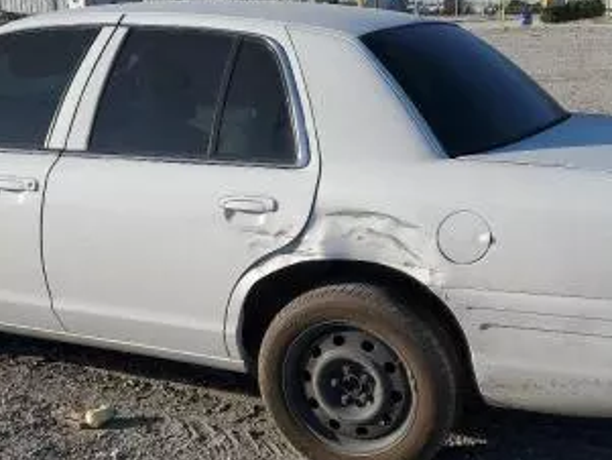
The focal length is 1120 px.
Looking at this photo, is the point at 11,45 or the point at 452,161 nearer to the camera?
the point at 452,161

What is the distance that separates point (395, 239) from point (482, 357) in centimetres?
48

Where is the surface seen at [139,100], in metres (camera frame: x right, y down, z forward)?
(-0.64, -0.49, 4.29)

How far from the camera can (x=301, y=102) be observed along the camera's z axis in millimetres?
3969

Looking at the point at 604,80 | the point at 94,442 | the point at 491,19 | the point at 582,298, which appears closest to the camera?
the point at 582,298

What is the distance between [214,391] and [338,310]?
112cm

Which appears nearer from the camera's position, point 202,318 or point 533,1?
point 202,318

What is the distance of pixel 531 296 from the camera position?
11.7 ft

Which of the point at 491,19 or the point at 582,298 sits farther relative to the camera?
the point at 491,19

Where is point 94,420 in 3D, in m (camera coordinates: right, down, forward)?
(-0.83, 0.75, 4.31)

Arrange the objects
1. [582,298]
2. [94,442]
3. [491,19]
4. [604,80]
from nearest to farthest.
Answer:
[582,298] → [94,442] → [604,80] → [491,19]

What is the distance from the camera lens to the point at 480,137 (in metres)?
4.02

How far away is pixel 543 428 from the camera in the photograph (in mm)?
4367

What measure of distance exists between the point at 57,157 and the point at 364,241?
1.32 meters

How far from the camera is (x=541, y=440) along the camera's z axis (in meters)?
4.27

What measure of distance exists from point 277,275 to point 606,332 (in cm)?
114

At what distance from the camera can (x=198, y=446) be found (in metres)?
4.16

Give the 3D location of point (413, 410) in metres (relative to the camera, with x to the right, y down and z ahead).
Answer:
(0.36, 0.61, 3.78)

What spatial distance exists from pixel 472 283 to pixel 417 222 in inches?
10.5

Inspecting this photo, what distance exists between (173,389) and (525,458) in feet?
4.95

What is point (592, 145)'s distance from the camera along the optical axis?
160 inches

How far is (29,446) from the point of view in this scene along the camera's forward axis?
413cm

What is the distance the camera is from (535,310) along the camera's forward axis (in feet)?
11.7
